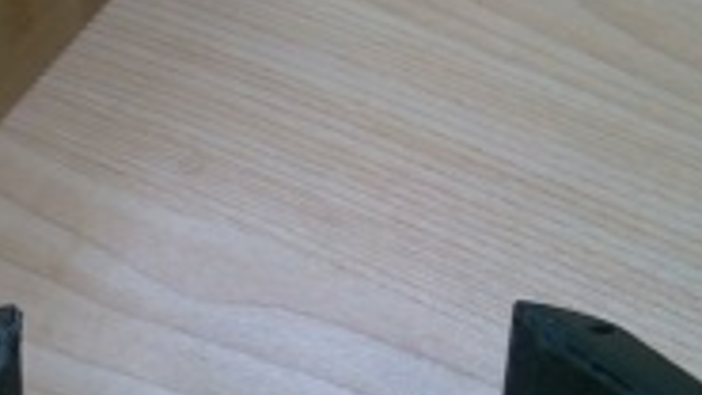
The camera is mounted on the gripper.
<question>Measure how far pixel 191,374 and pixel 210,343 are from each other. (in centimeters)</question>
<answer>0.7 cm.</answer>
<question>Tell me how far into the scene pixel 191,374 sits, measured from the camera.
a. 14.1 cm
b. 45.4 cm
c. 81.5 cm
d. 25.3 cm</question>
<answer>a</answer>
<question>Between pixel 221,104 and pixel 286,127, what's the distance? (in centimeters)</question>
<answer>1.5 cm.</answer>
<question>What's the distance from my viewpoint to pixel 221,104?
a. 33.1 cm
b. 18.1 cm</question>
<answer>b</answer>
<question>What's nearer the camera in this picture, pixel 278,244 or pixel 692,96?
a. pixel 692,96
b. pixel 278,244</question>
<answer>b</answer>
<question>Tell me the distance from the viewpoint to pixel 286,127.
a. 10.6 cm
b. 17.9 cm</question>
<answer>b</answer>
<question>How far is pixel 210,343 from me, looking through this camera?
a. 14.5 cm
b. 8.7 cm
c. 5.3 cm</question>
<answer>a</answer>
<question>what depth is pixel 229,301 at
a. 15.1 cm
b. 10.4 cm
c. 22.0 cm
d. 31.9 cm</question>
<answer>a</answer>
